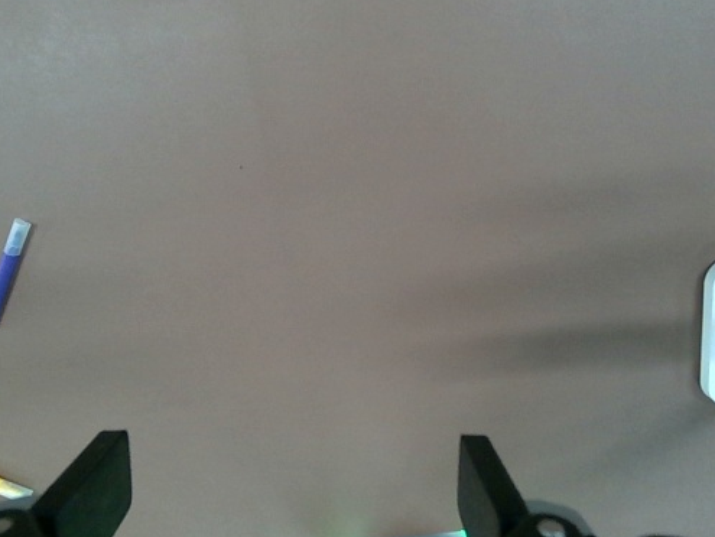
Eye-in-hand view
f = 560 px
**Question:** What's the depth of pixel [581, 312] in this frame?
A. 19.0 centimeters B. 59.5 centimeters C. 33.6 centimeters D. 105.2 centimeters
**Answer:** B.

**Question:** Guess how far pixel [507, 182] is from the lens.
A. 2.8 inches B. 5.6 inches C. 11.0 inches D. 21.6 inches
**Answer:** D.

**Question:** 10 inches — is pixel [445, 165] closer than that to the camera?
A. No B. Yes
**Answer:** A.

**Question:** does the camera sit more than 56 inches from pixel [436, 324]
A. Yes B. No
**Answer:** B.

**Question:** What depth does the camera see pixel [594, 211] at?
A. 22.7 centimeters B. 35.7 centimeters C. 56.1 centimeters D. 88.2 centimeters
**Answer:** C.

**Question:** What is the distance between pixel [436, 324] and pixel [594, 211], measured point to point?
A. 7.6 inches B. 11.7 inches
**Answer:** A.

